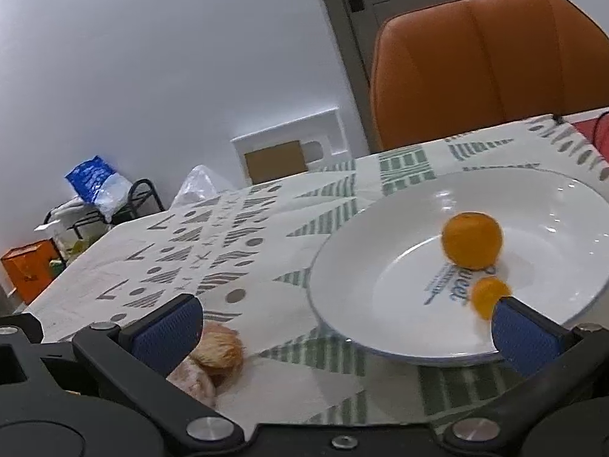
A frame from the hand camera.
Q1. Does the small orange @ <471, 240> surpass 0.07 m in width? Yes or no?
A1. No.

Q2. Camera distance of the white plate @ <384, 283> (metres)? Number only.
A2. 0.321

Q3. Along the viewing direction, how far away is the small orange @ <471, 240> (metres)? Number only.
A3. 0.296

